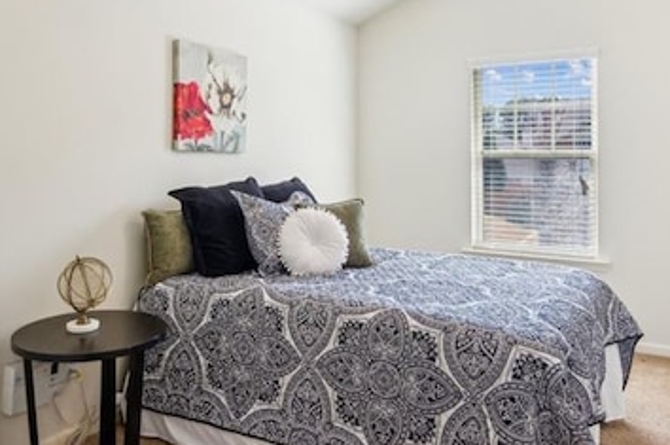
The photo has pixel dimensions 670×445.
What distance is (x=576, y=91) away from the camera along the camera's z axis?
4.26m

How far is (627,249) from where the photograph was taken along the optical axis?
13.7 feet

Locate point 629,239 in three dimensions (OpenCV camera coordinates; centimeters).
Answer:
(194, 10, 417)

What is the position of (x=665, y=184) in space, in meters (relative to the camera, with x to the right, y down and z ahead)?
(2.12, -0.26, 4.05)

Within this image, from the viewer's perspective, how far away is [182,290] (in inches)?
107

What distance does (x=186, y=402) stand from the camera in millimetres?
2639

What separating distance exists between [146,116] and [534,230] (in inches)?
113

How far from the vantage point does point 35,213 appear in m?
2.49

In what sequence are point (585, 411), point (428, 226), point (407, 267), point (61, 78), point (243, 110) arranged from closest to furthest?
point (585, 411) → point (61, 78) → point (407, 267) → point (243, 110) → point (428, 226)

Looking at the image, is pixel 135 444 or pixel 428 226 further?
pixel 428 226

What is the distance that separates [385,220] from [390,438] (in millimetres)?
2902

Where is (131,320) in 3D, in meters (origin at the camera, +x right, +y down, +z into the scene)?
(-0.84, 0.40, 2.48)

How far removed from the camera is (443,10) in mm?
4602

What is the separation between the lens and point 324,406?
235 centimetres

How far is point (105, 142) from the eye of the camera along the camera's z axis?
2.80m

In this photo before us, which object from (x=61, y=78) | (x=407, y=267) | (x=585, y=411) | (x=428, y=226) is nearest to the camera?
(x=585, y=411)

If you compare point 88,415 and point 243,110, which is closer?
point 88,415

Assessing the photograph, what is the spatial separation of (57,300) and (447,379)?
5.50 ft

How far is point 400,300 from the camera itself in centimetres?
243

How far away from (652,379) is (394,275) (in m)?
1.86

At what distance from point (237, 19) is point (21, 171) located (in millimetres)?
1727

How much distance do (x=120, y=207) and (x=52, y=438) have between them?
1.05 metres
